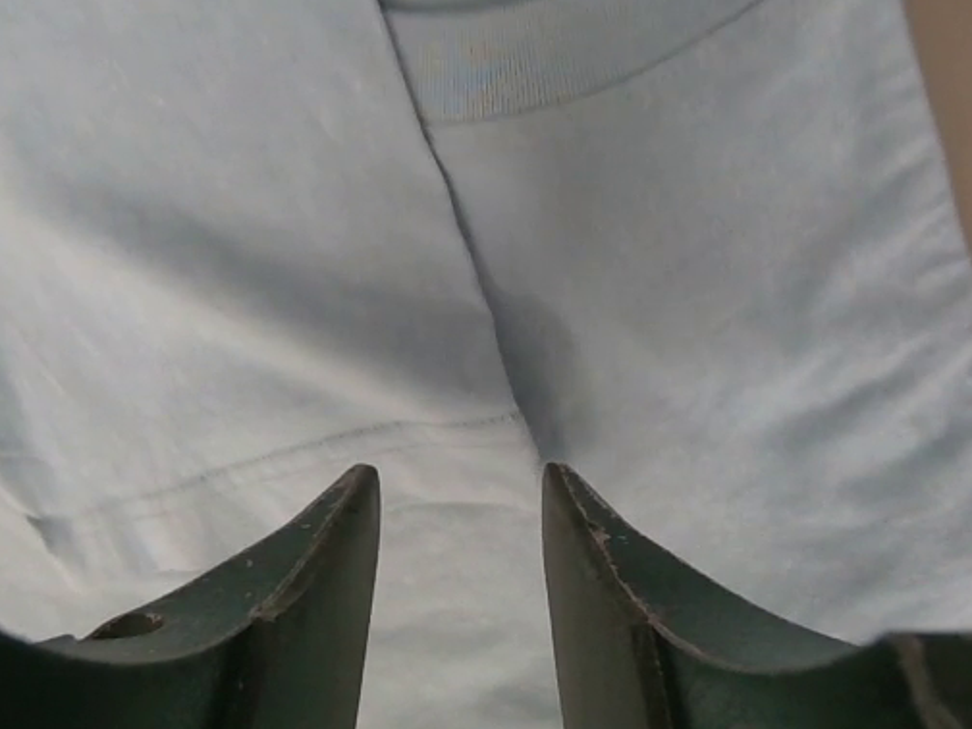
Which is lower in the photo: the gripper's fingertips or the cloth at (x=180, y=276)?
the gripper's fingertips
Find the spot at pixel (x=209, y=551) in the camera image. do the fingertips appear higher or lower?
higher
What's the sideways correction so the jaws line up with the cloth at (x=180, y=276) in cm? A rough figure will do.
7 cm to the left
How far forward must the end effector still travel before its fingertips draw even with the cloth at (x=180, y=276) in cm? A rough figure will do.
7 cm
